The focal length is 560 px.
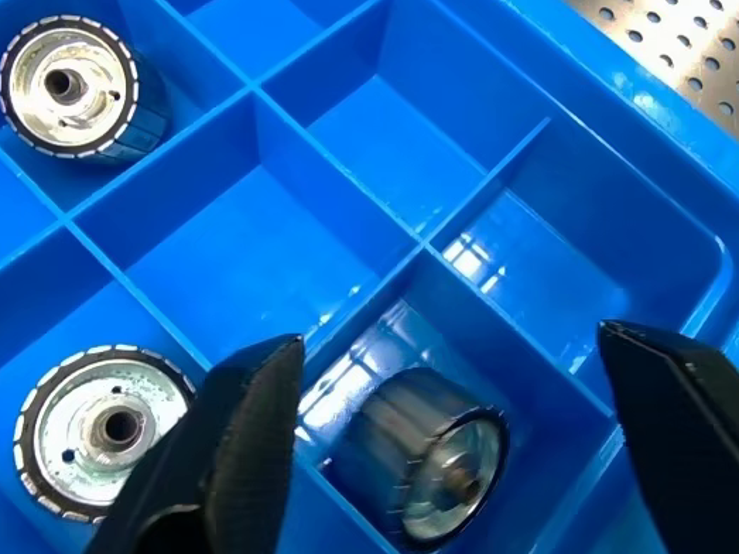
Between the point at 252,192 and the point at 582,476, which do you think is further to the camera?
the point at 252,192

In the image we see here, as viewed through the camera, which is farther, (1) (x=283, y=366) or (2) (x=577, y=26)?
(2) (x=577, y=26)

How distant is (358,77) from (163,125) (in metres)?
0.072

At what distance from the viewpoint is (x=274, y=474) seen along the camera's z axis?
8.6cm

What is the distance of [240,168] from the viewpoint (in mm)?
192

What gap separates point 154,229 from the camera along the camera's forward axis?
17.7 cm

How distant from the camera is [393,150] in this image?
0.687 ft

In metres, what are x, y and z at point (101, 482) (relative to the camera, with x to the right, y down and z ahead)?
(-0.068, 0.052, 0.144)

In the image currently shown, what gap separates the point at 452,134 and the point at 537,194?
4.0 cm

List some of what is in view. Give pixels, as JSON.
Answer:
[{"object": "roller", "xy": [433, 457]}]

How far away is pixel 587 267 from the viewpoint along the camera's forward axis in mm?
196

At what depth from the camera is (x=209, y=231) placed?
192mm

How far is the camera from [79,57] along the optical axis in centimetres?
16.9

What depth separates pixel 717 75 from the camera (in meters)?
0.314

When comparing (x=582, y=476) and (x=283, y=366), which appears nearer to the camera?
(x=283, y=366)

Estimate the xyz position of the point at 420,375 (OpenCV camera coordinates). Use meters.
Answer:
(0.015, 0.029, 0.161)

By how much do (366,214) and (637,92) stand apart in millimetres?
83

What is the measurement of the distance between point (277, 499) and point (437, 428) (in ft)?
0.188
